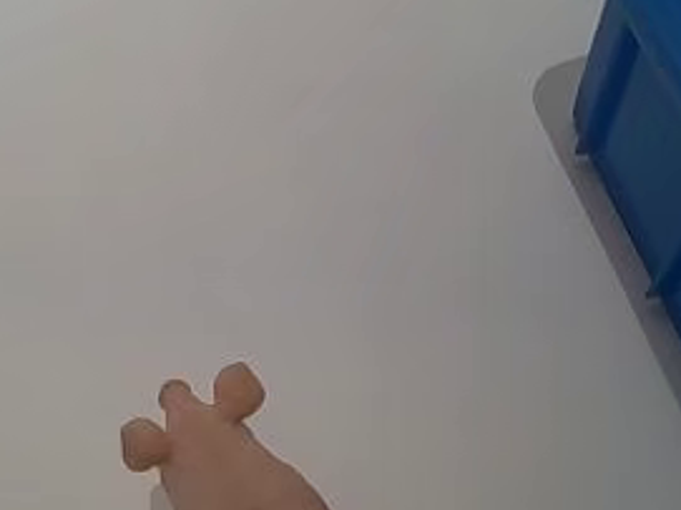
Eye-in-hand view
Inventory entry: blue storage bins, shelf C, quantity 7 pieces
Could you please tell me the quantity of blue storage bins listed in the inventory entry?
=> The listed quantity is 7 pieces.
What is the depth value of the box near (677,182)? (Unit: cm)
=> 22.3
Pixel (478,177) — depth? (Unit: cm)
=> 25.3
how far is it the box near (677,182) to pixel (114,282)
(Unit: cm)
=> 12.9
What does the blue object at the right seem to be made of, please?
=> Probably plastic.
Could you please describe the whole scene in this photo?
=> The photo shows a plain, pale surface with a blue, box-like object partly in view at the upper right, with a grey strip along its edge. At the bottom, a tan or pinkish object with rounded knobs at its end reaches into view. The rest of the surface looks empty.
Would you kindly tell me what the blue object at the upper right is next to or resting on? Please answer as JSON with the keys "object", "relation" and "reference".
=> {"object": "blue box-like object", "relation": "on", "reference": "pale surface"}
